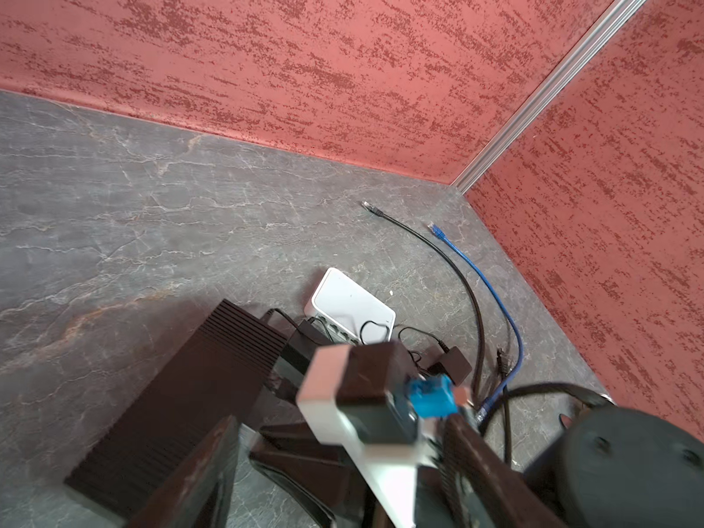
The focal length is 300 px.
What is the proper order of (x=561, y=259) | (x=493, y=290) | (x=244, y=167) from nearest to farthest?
(x=244, y=167)
(x=493, y=290)
(x=561, y=259)

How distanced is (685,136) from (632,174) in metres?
0.086

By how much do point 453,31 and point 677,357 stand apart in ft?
2.282

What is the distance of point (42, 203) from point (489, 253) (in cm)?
74.7

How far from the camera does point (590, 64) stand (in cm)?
66.7

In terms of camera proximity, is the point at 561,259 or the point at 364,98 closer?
the point at 364,98

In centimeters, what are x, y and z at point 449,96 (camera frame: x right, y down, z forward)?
(19.8, -31.9, 61.1)

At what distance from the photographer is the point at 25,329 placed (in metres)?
0.206

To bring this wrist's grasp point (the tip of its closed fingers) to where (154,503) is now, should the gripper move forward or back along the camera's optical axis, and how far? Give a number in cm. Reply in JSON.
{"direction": "back", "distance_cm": 3.3}

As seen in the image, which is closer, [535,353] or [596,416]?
[596,416]

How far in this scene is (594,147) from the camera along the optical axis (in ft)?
2.191

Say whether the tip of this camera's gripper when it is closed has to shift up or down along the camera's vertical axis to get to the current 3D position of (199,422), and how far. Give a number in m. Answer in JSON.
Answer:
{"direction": "down", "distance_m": 0.045}

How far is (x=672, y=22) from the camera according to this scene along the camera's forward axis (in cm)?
57.4

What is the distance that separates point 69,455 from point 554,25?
887 mm

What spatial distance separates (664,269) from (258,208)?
0.756 m

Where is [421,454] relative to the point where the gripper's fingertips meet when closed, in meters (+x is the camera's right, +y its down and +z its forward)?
(0.033, 0.024, 0.031)

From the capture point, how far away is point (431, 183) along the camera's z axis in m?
0.756

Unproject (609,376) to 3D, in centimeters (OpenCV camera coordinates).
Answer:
(55.1, 22.5, 66.2)

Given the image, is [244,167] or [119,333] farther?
[244,167]

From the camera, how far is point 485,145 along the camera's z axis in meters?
0.811

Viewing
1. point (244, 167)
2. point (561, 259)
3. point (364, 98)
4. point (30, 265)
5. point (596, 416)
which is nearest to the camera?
point (596, 416)

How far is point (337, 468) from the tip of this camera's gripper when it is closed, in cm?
9.3

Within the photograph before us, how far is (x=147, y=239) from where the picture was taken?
0.291 meters

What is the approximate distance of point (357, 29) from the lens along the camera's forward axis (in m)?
0.432

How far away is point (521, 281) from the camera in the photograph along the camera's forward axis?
2.309 ft

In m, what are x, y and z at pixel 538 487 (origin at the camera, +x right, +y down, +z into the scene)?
(0.073, 0.082, 0.120)

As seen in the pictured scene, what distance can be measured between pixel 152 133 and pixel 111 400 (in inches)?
12.32
